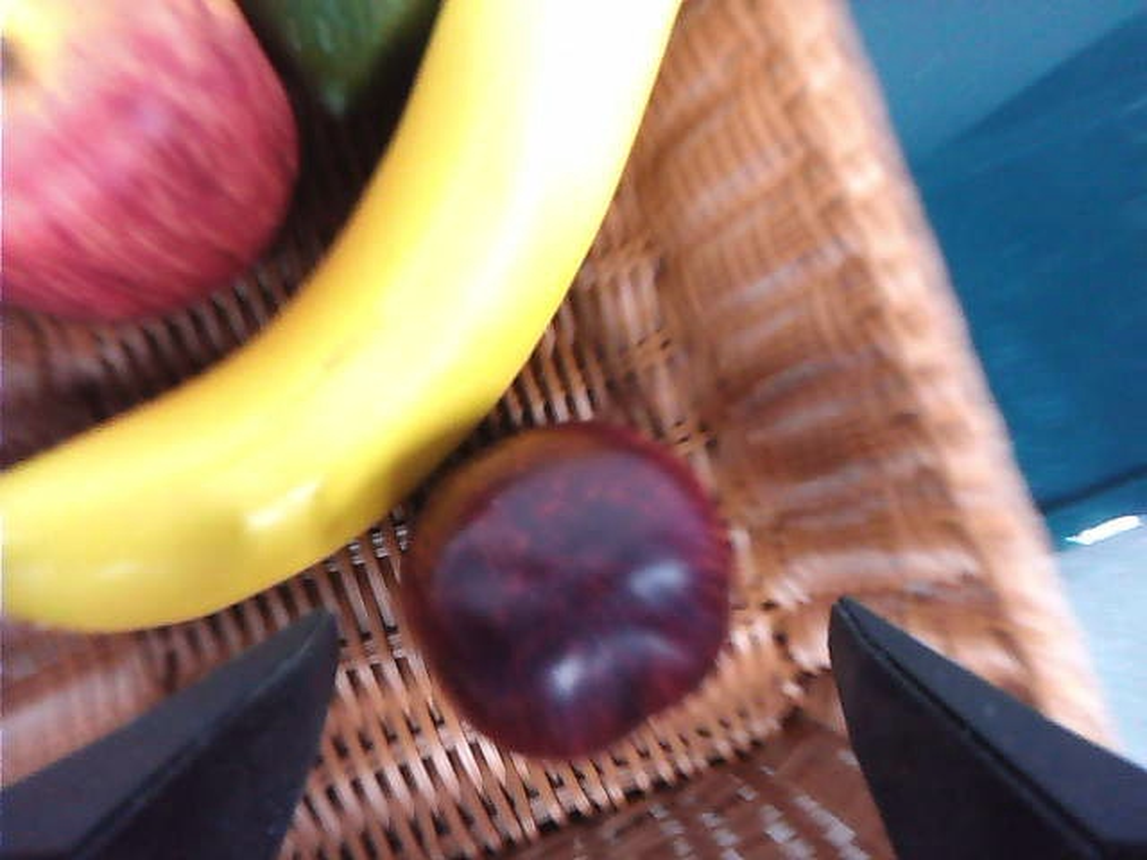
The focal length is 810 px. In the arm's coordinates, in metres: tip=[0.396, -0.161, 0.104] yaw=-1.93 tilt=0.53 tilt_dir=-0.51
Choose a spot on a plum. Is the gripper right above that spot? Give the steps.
Plum: pixel (574, 588)
Going straight down, the gripper lands at: (592, 625)
Offset right in the image ≈ -0.003 m
Offset up in the image ≈ 0.005 m
Image right, in the arm's axes = (cos(yaw), sin(yaw)) = (cos(-1.93), sin(-1.93)) = (-0.352, -0.936)
Image up, in the arm's axes = (-sin(yaw), cos(yaw)) = (0.936, -0.352)
Move = offset right · image right + offset up · image up = -0.003 · (-0.352, -0.936) + 0.005 · (0.936, -0.352) = (0.006, 0.001) m
Goal = tip + move = (0.396, -0.161) + (0.006, 0.001) = (0.402, -0.160) m
Length of the move = √(0.006² + 0.001²) = 0.006 m
Lined up (within 0.02 m)? 0.006 < 0.02, so yes
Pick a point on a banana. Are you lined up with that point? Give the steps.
Banana: pixel (386, 343)
Going straight down, the gripper lands at: (592, 625)
Offset right in the image ≈ -0.035 m
Offset up in the image ≈ 0.048 m
Image right, in the arm's axes = (cos(yaw), sin(yaw)) = (cos(-1.93), sin(-1.93)) = (-0.352, -0.936)
Image up, in the arm's axes = (-sin(yaw), cos(yaw)) = (0.936, -0.352)
Move = offset right · image right + offset up · image up = -0.035 · (-0.352, -0.936) + 0.048 · (0.936, -0.352) = (0.057, 0.016) m
Goal = tip + move = (0.396, -0.161) + (0.057, 0.016) = (0.453, -0.145) m
Length of the move = √(0.057² + 0.016²) = 0.059 m
Lined up (within 0.02 m)? 0.059 ≥ 0.02, so no
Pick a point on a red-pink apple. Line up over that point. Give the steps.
Red-pink apple: pixel (135, 162)
Going straight down, the gripper lands at: (592, 625)
Offset right in the image ≈ -0.070 m
Offset up in the image ≈ 0.071 m
Image right, in the arm's axes = (cos(yaw), sin(yaw)) = (cos(-1.93), sin(-1.93)) = (-0.352, -0.936)
Image up, in the arm's axes = (-sin(yaw), cos(yaw)) = (0.936, -0.352)
Move = offset right · image right + offset up · image up = -0.070 · (-0.352, -0.936) + 0.071 · (0.936, -0.352) = (0.091, 0.041) m
Goal = tip + move = (0.396, -0.161) + (0.091, 0.041) = (0.487, -0.120) m
Length of the move = √(0.091² + 0.041²) = 0.100 m
Already lined up (within 0.02 m)? 0.100 ≥ 0.02, so no
